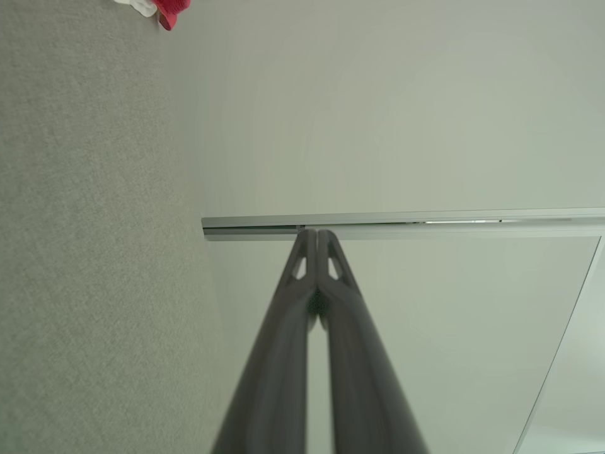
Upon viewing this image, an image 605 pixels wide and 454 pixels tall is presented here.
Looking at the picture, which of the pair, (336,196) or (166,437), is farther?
(336,196)

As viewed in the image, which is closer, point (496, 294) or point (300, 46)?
point (300, 46)

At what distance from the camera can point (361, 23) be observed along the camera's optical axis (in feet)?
1.82

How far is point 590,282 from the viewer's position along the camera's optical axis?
70.1 cm

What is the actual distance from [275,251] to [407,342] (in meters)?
0.43

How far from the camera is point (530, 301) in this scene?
73.9 centimetres

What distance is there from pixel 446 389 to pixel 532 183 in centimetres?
62.2

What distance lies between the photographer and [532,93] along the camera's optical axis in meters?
0.55

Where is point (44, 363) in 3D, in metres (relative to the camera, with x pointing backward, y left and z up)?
(-0.176, 0.143, -0.076)

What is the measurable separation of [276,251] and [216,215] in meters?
0.17

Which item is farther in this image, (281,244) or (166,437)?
(281,244)

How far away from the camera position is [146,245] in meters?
0.28

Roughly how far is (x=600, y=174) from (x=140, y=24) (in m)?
0.86

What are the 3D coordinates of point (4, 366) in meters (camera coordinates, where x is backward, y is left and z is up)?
(-0.154, 0.146, -0.069)

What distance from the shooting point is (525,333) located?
77.6cm

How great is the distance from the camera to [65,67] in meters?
0.19

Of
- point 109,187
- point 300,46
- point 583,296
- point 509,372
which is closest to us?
point 109,187

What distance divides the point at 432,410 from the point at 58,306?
1026mm

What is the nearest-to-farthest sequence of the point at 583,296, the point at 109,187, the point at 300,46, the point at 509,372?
the point at 109,187 → the point at 300,46 → the point at 583,296 → the point at 509,372

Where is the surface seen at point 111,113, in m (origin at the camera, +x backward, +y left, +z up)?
(-0.237, 0.145, 0.086)

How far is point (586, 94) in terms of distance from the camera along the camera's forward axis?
0.54m

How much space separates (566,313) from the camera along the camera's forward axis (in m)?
0.74

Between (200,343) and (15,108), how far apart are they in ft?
0.99
